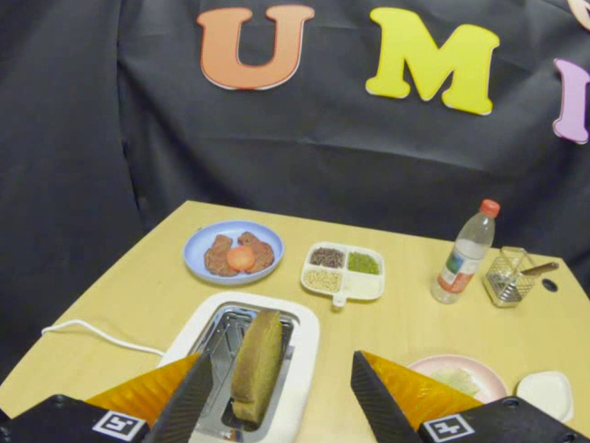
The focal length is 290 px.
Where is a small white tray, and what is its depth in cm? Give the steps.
Position in the image: (361, 285)
Endpoints: (301, 269), (384, 283)
Size in pixels = sqrt((384 - 301)**2 + (283 - 269)**2) = 84 px
Real size ~ 16.2 cm
Depth = focal length * real size / size in pixels = 290 * 16.2 / 84 = 55.9 cm
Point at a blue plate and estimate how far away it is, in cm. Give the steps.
Position in the image: (233, 229)
Endpoints: (184, 253), (282, 253)
Size in pixels = 282 - 184 = 98 px
Real size ~ 20.3 cm
Depth = focal length * real size / size in pixels = 290 * 20.3 / 98 = 60.1 cm
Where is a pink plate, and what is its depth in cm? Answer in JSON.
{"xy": [493, 390], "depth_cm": 28.8}
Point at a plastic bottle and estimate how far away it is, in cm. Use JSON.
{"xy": [473, 240], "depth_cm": 42.6}
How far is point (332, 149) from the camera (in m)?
0.76
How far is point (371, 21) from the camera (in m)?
0.53
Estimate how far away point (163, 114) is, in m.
0.72
